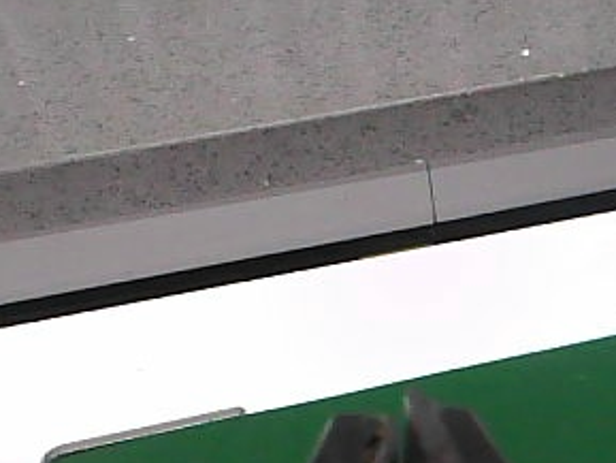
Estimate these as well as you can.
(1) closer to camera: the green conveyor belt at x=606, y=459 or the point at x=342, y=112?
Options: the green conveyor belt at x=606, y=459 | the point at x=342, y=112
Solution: the green conveyor belt at x=606, y=459
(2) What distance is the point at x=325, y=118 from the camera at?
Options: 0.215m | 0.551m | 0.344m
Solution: 0.551m
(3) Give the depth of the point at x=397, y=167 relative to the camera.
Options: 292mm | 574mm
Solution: 574mm
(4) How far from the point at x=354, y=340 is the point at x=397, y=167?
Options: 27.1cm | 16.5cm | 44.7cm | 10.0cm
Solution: 10.0cm
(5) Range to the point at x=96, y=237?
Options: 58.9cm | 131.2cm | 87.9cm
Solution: 58.9cm
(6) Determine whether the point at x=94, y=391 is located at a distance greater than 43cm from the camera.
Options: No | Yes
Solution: Yes
